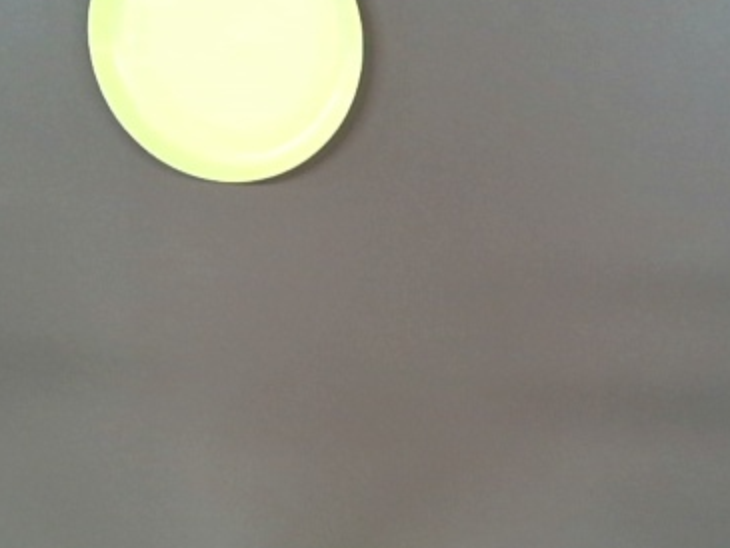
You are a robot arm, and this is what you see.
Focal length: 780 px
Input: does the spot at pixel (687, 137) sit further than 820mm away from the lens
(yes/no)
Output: no
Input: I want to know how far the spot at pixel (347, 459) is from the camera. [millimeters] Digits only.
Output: 638
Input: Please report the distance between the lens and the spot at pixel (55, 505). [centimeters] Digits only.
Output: 66.0
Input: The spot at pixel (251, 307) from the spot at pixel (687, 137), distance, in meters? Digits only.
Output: 0.350
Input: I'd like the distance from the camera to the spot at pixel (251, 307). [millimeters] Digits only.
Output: 606
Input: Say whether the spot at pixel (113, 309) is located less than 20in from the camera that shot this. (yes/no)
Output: no
